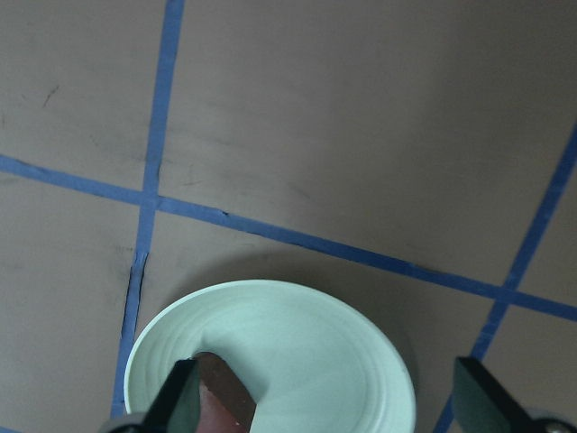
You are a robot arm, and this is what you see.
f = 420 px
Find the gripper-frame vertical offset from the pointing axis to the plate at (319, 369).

down by 6.5 cm

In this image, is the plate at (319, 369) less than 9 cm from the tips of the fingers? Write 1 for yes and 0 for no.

0

